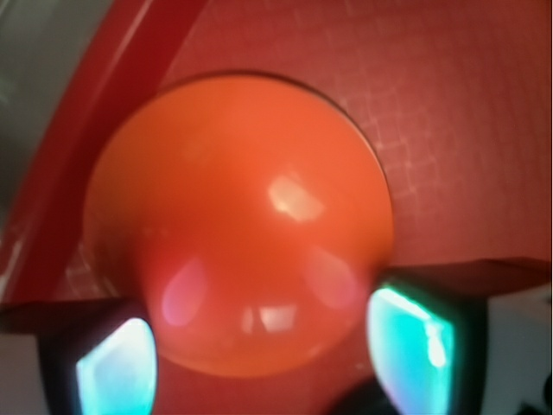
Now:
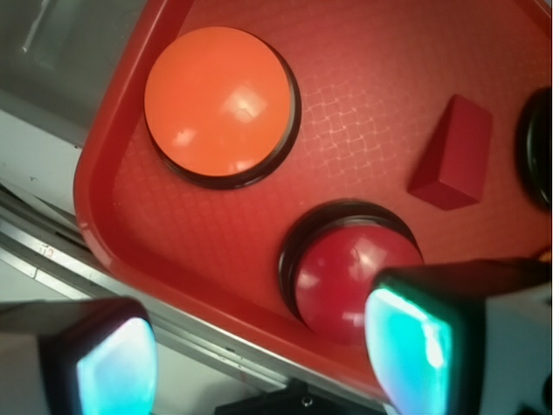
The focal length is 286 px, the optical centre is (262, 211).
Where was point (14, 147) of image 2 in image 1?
out of view
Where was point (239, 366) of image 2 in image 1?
out of view
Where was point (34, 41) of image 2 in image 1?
out of view
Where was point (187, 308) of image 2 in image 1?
out of view
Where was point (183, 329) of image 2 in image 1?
out of view
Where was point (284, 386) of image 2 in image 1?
out of view
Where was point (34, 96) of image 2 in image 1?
out of view
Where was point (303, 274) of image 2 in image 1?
out of view
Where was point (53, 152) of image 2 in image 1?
out of view
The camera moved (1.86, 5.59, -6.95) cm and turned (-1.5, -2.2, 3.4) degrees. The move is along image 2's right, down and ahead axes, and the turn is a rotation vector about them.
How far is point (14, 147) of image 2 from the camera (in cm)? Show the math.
Same point in image 1: out of view, so can't triangulate
Estimated depth ≈ 17.4 cm
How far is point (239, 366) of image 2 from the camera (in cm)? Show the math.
Same point in image 1: out of view, so can't triangulate
Estimated depth ≈ 18.1 cm
